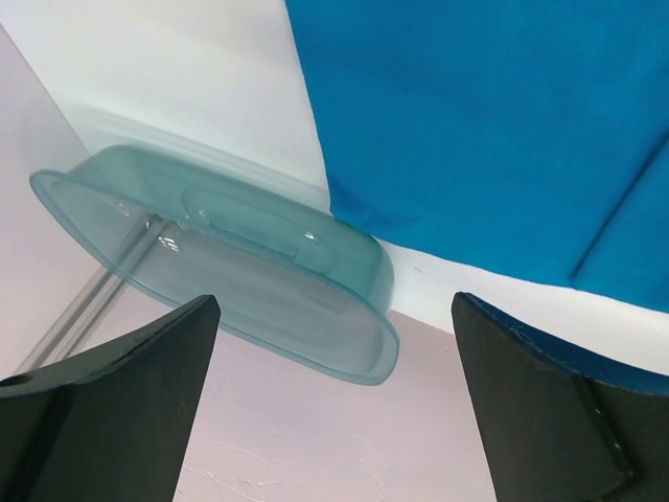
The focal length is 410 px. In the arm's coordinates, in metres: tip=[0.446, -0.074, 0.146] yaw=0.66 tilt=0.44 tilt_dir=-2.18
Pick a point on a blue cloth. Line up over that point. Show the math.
Blue cloth: at (491, 130)
Where the gripper would land: (437, 92)
Offset right in the picture ≈ 0.033 m
Offset up in the picture ≈ -0.014 m
Picture right, in the arm's axes = (cos(yaw), sin(yaw)) = (cos(0.66), sin(0.66)) = (0.790, 0.613)
Picture up, in the arm's axes = (-sin(yaw), cos(yaw)) = (-0.613, 0.790)
Move = offset right × picture right + offset up × picture up = 0.033 × (0.790, 0.613) + (-0.014) × (-0.613, 0.790) = (0.035, 0.009) m
Goal = tip + move = (0.446, -0.074) + (0.035, 0.009) = (0.481, -0.065) m
Distance to move = √(0.035² + 0.009²) = 0.036 m
Lined up already (within 0.02 m)? 0.036 ≥ 0.02, so no
